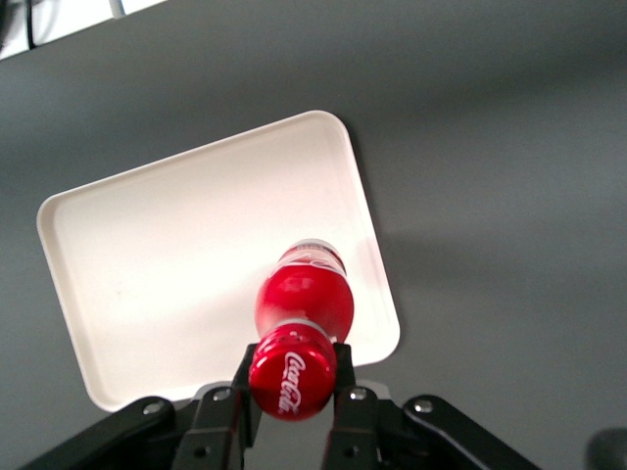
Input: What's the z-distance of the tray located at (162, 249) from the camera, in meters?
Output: About 0.417 m.
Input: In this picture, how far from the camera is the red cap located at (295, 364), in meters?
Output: The depth is 0.116 m.
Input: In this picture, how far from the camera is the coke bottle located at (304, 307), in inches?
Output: 6.3 in or so.
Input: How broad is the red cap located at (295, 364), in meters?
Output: Best guess: 0.027 m.
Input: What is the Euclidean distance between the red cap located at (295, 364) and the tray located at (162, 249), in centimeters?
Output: ~34.4 cm
